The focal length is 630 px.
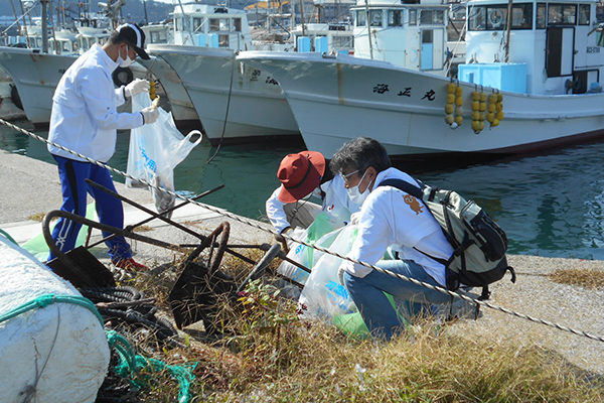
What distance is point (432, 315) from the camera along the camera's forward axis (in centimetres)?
308

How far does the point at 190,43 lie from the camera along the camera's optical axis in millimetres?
19188

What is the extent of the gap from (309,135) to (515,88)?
4436mm

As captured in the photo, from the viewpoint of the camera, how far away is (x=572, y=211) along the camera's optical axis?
9.51 m

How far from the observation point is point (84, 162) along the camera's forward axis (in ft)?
14.0

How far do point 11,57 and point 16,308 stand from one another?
20.9 m

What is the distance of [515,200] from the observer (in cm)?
1012

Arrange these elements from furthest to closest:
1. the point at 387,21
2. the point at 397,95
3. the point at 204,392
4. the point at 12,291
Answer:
1. the point at 387,21
2. the point at 397,95
3. the point at 204,392
4. the point at 12,291

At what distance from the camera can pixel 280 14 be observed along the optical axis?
3122cm

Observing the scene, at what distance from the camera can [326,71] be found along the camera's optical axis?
37.4ft

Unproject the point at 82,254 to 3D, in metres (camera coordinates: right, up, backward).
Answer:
(-1.25, -0.30, -3.60)

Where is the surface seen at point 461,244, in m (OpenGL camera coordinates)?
(0.77, -0.21, -3.04)

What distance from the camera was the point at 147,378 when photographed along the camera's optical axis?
2650 mm

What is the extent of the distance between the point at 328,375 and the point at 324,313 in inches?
30.6

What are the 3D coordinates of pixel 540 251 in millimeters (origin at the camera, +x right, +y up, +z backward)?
(2905, -608, -7691)

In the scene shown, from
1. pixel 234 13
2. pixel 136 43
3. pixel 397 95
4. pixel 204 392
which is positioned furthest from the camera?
pixel 234 13

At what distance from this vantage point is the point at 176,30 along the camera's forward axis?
19.8 metres

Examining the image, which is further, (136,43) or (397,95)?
(397,95)

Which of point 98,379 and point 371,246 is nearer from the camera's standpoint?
point 98,379

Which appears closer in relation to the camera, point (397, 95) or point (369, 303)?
point (369, 303)

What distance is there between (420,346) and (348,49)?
19.3 m

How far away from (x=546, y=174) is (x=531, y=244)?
4.37m

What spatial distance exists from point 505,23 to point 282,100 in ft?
18.4
